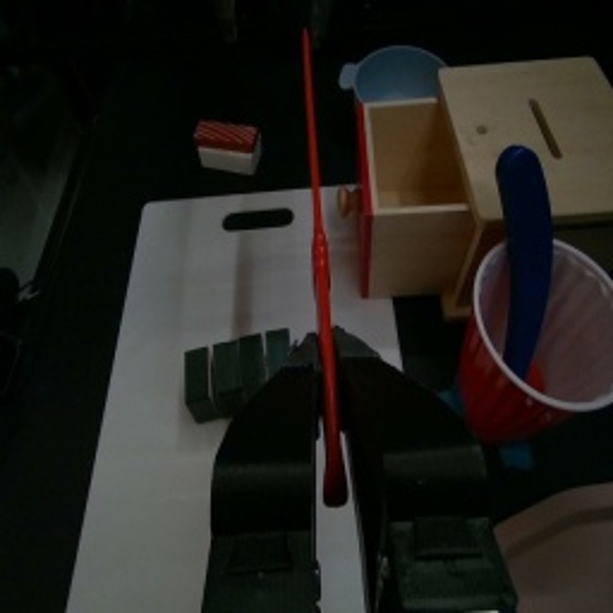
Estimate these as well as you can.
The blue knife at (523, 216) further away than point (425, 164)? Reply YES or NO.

NO.

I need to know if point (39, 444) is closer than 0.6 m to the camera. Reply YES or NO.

YES.

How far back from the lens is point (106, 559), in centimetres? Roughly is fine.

About 28 cm.

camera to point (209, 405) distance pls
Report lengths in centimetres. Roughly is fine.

About 31 cm.

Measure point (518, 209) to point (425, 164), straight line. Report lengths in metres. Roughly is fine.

About 0.20 m.

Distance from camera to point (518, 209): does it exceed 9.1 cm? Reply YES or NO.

YES.

